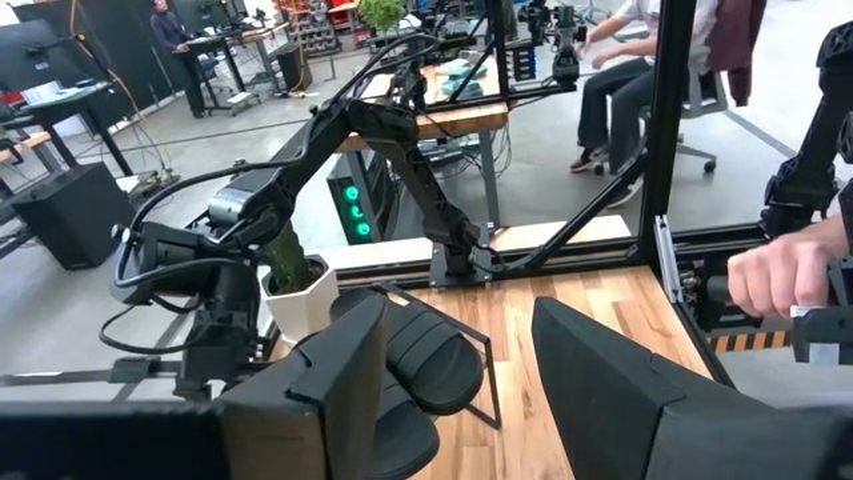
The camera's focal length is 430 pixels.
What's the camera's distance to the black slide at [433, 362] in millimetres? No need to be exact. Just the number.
493
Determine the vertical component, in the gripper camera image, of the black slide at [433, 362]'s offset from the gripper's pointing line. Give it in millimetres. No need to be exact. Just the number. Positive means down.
240
